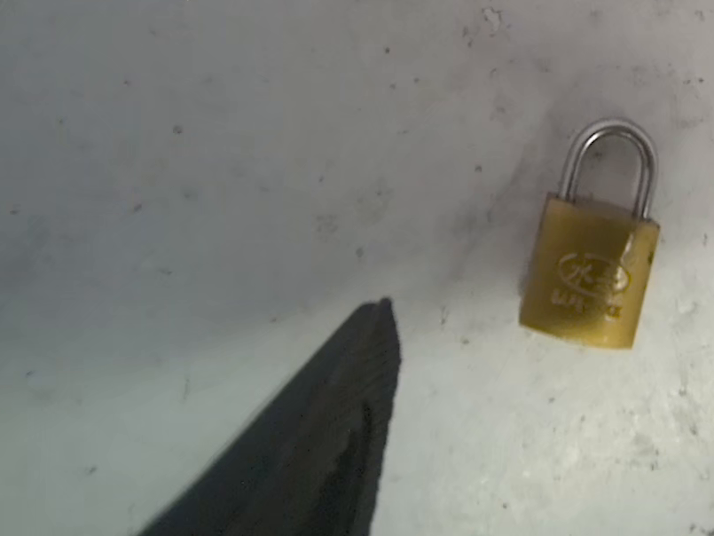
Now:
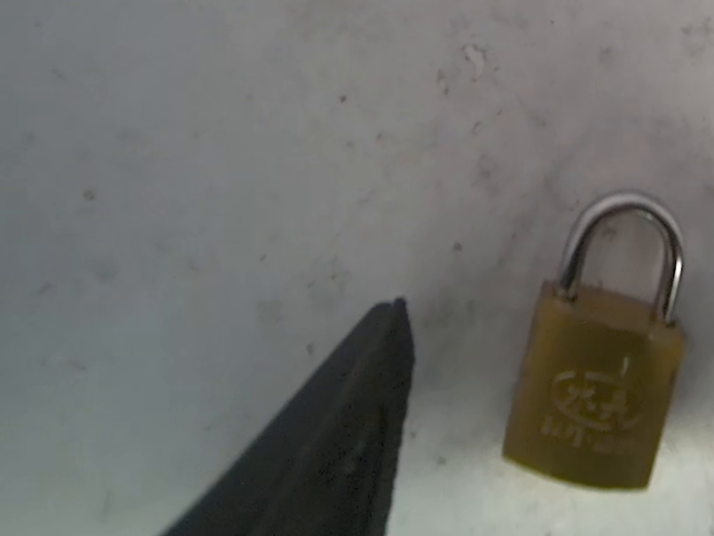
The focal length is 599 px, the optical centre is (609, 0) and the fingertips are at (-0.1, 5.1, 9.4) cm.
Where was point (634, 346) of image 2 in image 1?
[621, 234]
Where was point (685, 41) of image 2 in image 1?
[654, 5]
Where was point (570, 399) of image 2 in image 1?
[573, 275]
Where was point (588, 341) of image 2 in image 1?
[585, 231]
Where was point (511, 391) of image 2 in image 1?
[523, 278]
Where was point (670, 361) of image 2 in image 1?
[648, 247]
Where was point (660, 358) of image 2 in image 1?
[640, 244]
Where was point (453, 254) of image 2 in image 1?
[475, 174]
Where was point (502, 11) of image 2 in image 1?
out of view
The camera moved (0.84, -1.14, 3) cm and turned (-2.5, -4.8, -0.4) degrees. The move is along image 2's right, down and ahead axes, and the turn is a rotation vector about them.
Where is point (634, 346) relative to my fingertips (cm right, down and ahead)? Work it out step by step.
Same point in image 1: (621, 234)
Lens distortion: small
Corrected for the turn = (621, 234) rotated by (2.5, 4.8, 0.4) degrees = (669, 206)
Shift in y = 206 - 346 = -140 px
Pixels from centre = 206 - 0 = 206 px
Depth = (focal length * move down - pixels from centre * move ahead) / shift = (599 * (-1.14) - 206 * 3) / (-140) = (-682.86 - 618) / (-140) = -1300.86 / (-140) = 9.3 cm
Right of the camera ≈ 0.4 cm
Down from the camera ≈ 5.0 cm
From the fingertips = (right, down, depth) - fingertips = (0.4, 5.0, 9.3) - (-0.1, 5.1, 9.4) = (0.5, -0.1, -0.1) cm
Would closing now pinch that exact spot? yes
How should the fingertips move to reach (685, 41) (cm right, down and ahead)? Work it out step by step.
Same point in image 1: (654, 5)
Lens distortion: small
Corrected for the turn = (654, 5) rotated by (2.5, 4.8, 0.4) degrees = (705, -21)
Shift in y = -21 - 41 = -62 px
Pixels from centre = -21 - 0 = -21 px
Depth = (focal length * move down - pixels from centre * move ahead) / shift = (599 * (-1.14) - (-21) * 3) / (-62) = (-682.86 - (-63)) / (-62) = -619.86 / (-62) = 10.0 cm
Right of the camera = (x - centre x) * depth / focal length = (685 - 609) * 10.0 / 599 = 1.3 cm
Down from the camera = (y - centre y) * depth / focal length = (41 - 0) * 10.0 / 599 = 0.7 cm
From the fingertips = (right, down, depth) - fingertips = (1.3, 0.7, 10.0) - (-0.1, 5.1, 9.4) = (1.4, -4.4, 0.6) cm
Would closing now pinch that exact spot? no
